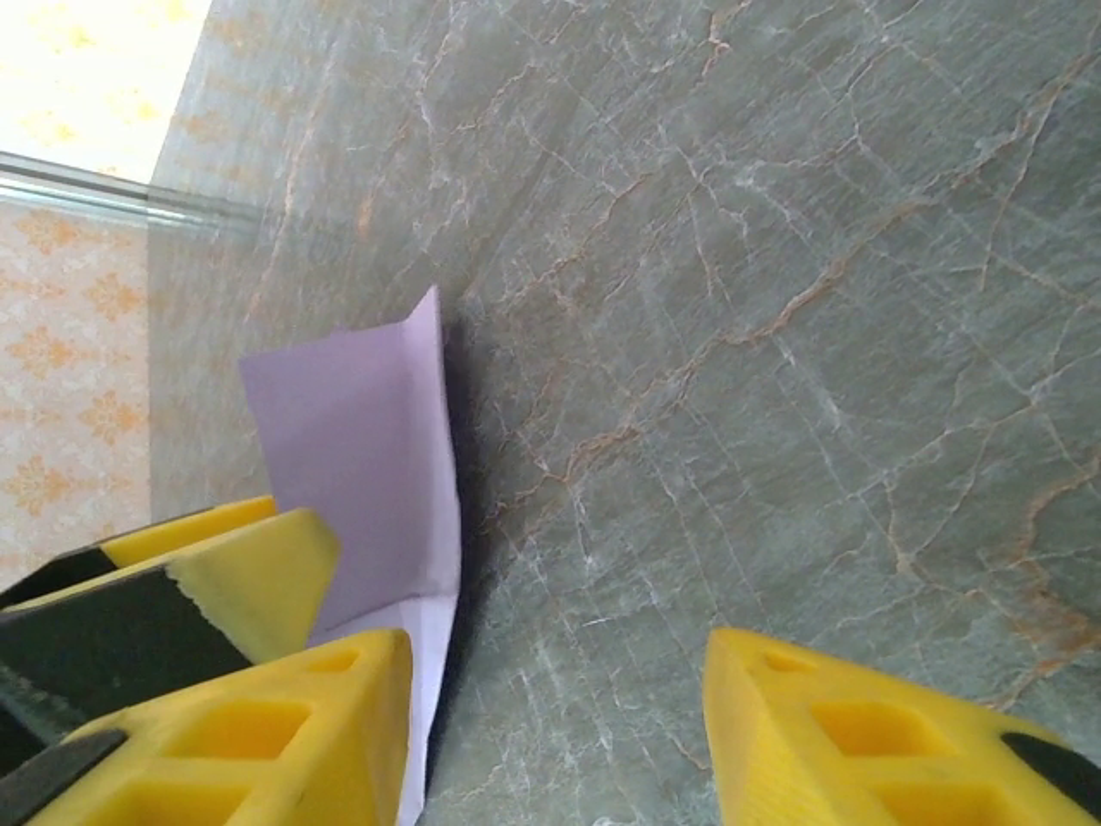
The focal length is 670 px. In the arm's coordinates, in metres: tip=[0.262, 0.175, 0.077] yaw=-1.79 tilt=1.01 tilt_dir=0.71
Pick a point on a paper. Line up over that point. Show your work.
Paper: at (387, 498)
Going straight down, the gripper lands at: (812, 601)
Error right in the picture ≈ -0.141 m
Error up in the picture ≈ 0.015 m
Picture right, in the arm's axes = (cos(yaw), sin(yaw)) = (cos(-1.79), sin(-1.79)) = (-0.217, -0.976)
Picture up, in the arm's axes = (-sin(yaw), cos(yaw)) = (0.976, -0.217)
Move = error right × picture right + error up × picture up = -0.141 × (-0.217, -0.976) + 0.015 × (0.976, -0.217) = (0.045, 0.134) m
Target = tip + move = (0.262, 0.175) + (0.045, 0.134) = (0.307, 0.309) m
Distance to move = √(0.045² + 0.134²) = 0.141 m
Already lined up (within 0.02 m)? 0.141 ≥ 0.02, so no
